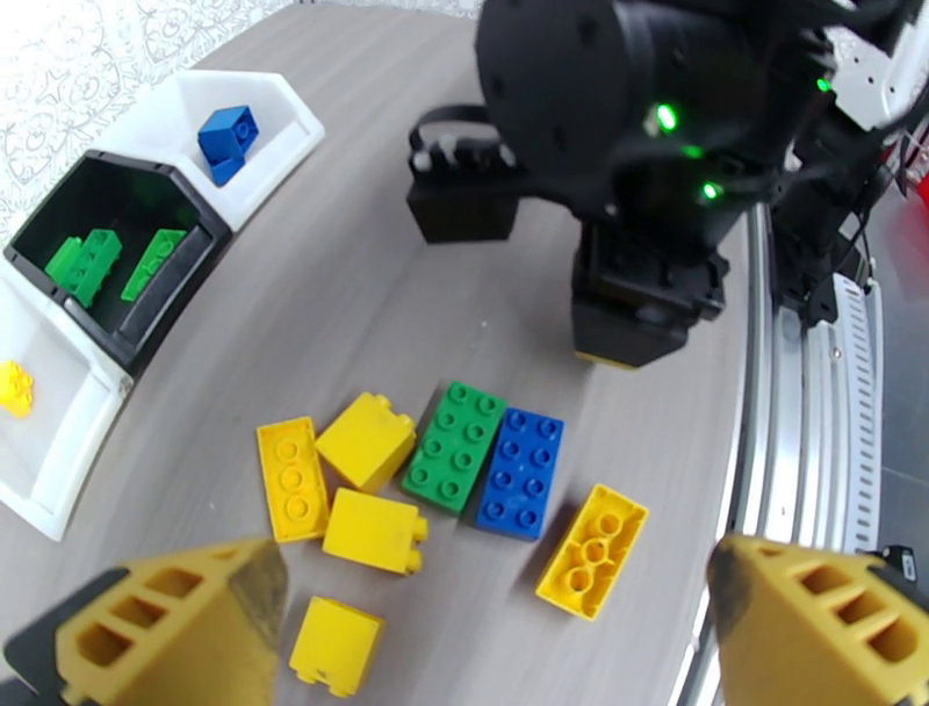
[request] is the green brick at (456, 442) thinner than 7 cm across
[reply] yep
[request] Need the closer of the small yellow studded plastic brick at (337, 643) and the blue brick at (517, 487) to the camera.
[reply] the small yellow studded plastic brick
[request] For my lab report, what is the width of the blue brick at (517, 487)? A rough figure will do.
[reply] 3 cm
